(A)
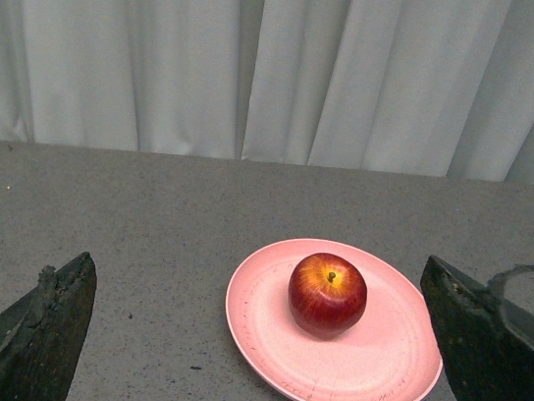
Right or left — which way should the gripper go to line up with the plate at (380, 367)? right
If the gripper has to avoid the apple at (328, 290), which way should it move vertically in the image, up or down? up
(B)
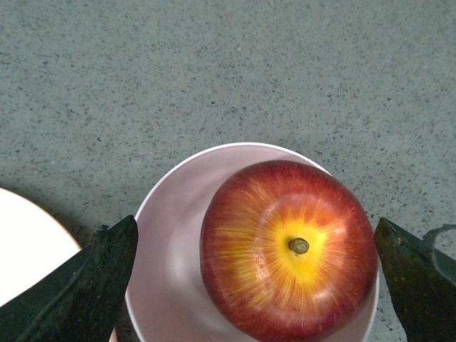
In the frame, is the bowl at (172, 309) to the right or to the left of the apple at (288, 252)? left
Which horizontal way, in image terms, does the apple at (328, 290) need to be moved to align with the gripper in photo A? left
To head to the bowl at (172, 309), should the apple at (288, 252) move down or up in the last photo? down
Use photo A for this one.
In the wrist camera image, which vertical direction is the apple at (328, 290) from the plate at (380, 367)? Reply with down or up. up
